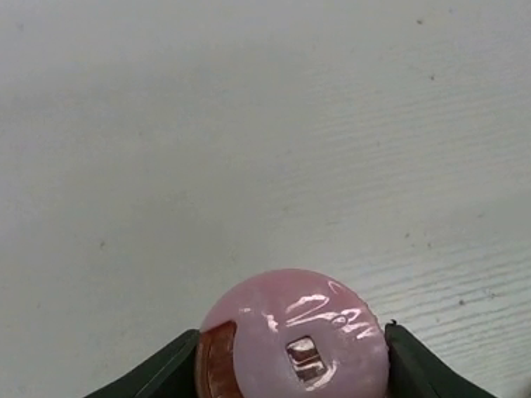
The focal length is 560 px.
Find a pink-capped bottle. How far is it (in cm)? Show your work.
Pixel: (294, 366)
Endpoints: (195, 369), (388, 369)
Size in the image = 388 - 195 = 193 px
True size ≈ 4.6 cm
Depth = focal length · true size / size in the image = 560 · 4.6 / 193 = 13.3 cm
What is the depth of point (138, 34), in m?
0.28
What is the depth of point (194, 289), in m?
0.25
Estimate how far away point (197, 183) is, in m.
0.26
